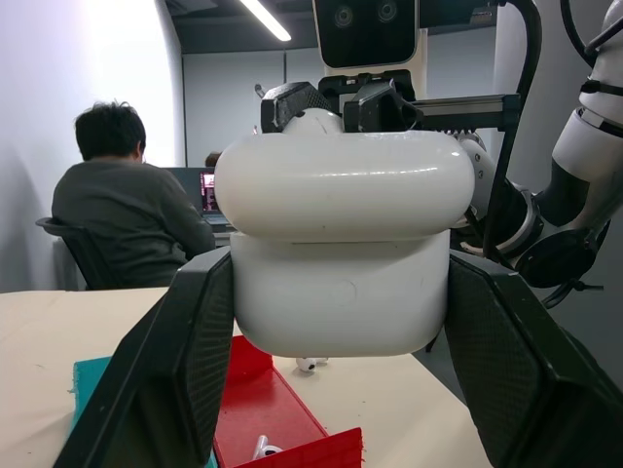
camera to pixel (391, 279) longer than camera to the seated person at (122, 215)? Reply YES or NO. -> NO.
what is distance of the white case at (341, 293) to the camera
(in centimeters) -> 8.3 centimeters.
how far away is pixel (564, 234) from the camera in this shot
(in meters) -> 0.314 meters.
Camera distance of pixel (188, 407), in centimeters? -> 6.2 centimeters.
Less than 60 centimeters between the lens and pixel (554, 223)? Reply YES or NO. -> YES.
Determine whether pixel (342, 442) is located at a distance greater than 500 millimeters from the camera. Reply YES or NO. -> NO.
